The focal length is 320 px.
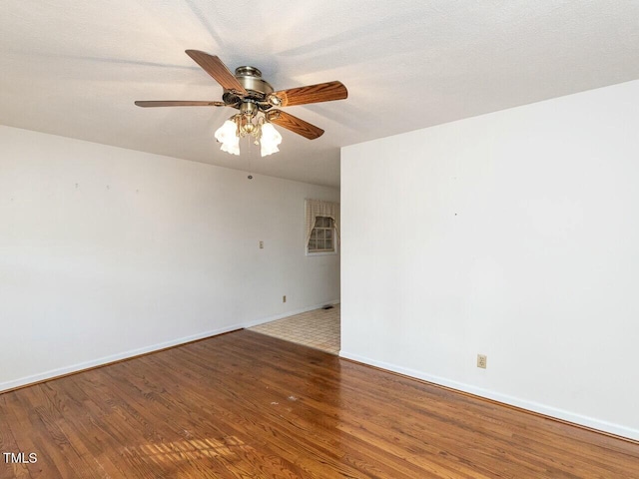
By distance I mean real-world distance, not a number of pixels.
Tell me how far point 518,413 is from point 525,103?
2.33 m

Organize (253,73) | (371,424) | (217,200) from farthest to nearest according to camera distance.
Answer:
(217,200) > (371,424) > (253,73)

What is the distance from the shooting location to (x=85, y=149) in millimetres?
3258

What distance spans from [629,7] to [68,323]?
181 inches

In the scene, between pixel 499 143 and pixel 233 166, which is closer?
pixel 499 143

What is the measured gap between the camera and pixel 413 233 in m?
3.00

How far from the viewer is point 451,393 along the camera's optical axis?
2691 millimetres

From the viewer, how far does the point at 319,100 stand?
1678mm

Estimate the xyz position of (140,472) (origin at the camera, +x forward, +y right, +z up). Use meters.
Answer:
(1.79, -1.01, -1.31)

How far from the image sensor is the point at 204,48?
5.45 feet

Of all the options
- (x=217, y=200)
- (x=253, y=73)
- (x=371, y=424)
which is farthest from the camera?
(x=217, y=200)

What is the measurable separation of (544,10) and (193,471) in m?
2.90

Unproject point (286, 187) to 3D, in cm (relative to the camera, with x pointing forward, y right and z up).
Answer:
(528, -55, 87)

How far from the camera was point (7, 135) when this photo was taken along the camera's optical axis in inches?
111

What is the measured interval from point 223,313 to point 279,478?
295cm

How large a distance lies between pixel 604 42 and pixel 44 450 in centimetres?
395

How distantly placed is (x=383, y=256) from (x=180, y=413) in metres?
2.20

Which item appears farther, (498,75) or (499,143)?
(499,143)

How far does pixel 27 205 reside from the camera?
2.92m

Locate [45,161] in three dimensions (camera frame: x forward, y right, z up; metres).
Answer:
(3.02, -2.60, 0.74)

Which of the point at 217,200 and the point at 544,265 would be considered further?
the point at 217,200

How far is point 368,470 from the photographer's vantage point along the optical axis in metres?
1.79

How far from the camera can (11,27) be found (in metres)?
1.49
